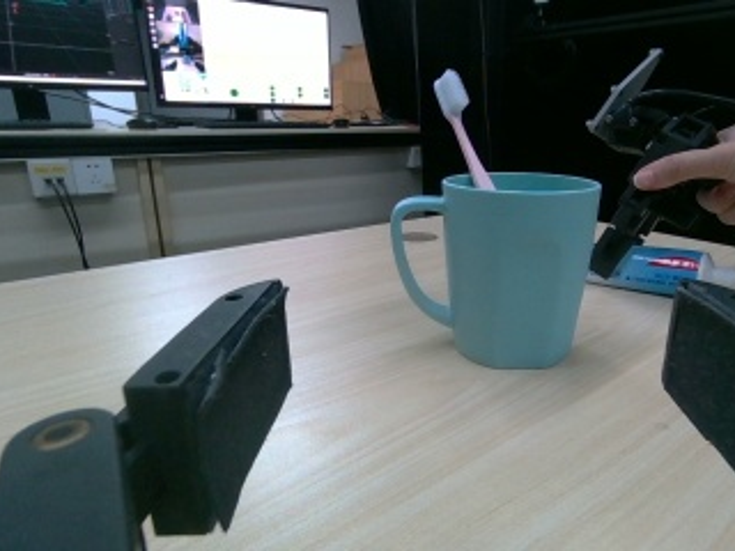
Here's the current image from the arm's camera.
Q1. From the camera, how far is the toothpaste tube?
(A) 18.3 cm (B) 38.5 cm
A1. (B) 38.5 cm

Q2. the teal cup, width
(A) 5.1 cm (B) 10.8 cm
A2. (B) 10.8 cm

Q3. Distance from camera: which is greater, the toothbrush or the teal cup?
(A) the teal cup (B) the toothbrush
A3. (B) the toothbrush

